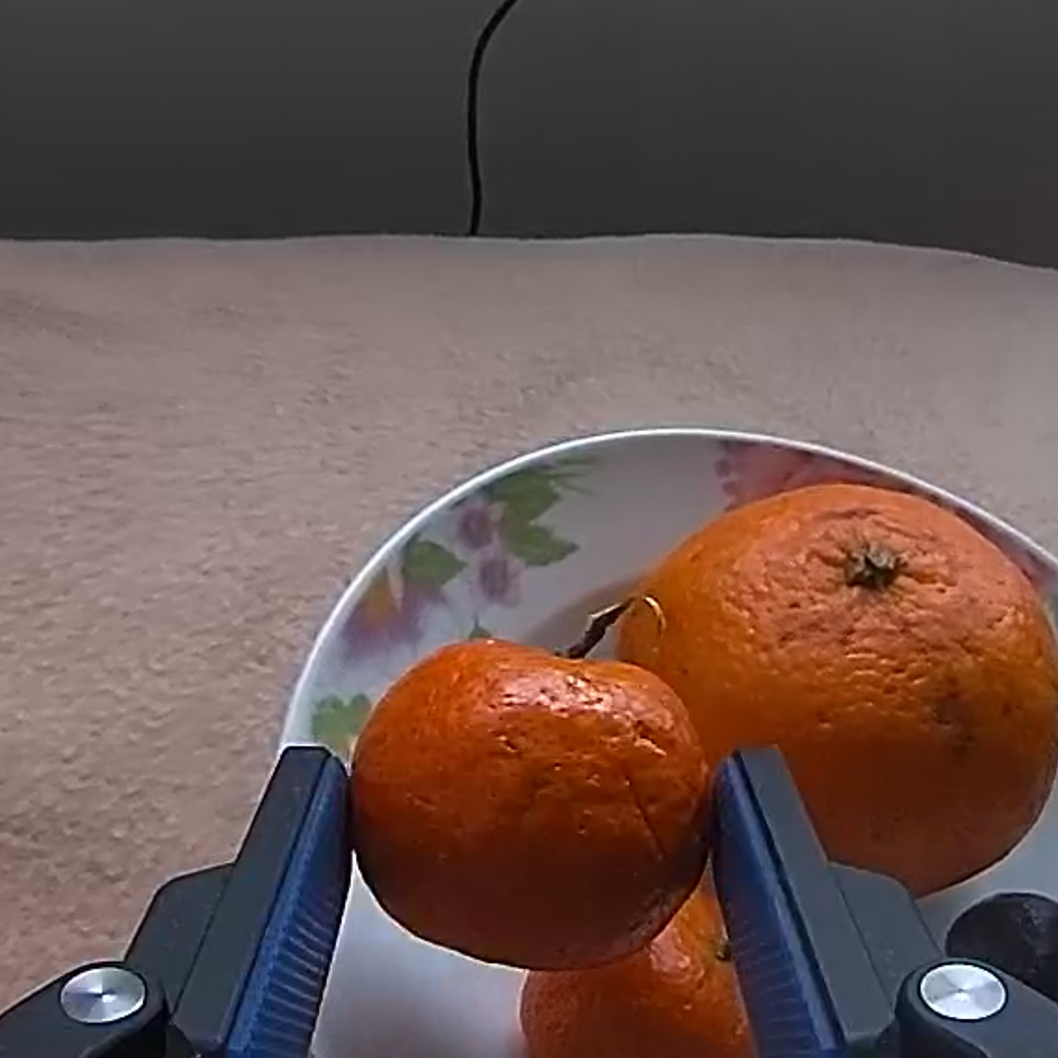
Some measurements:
Does the oval orange fruit located at (529, 795) measure under 0.02 m across? True or false? -> False
right or left: where does the oval orange fruit located at (529, 795) have to go to get to the big orange located at (849, 628)? -> Right
How does the big orange located at (849, 628) compare with the oval orange fruit located at (529, 795) in distance from the camera? Answer closer or farther. -> Farther
